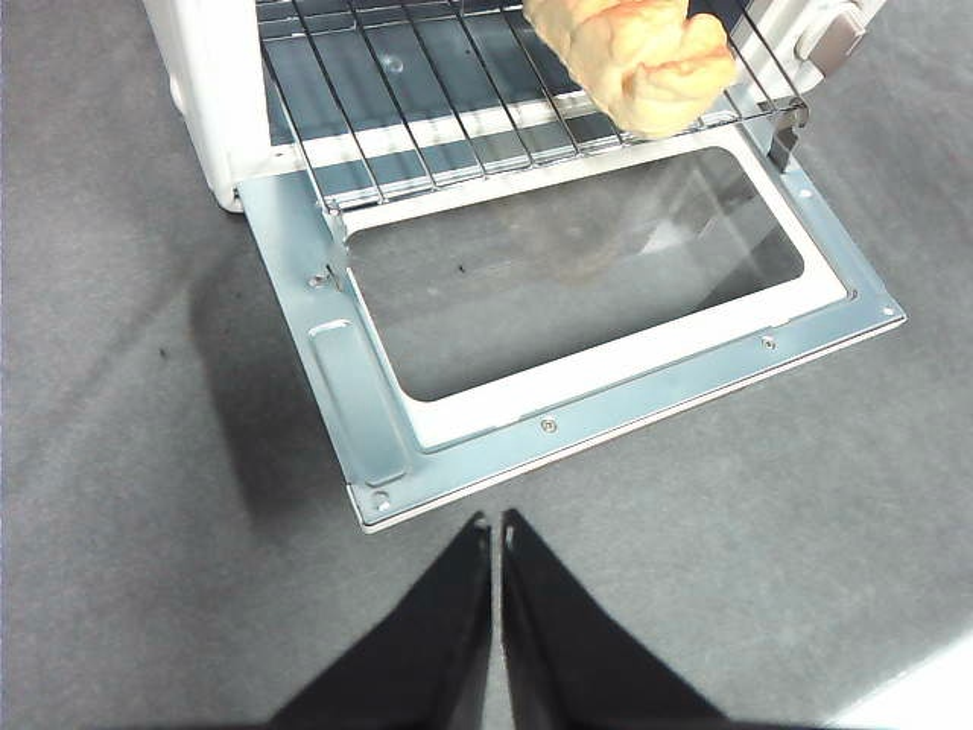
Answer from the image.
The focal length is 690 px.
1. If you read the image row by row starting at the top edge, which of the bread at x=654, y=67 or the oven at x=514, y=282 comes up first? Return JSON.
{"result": "the bread"}
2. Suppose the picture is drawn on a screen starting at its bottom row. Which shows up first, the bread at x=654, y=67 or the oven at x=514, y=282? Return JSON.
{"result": "the oven"}
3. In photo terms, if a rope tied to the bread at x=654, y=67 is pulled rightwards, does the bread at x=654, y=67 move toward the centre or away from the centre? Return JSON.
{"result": "away from the centre"}
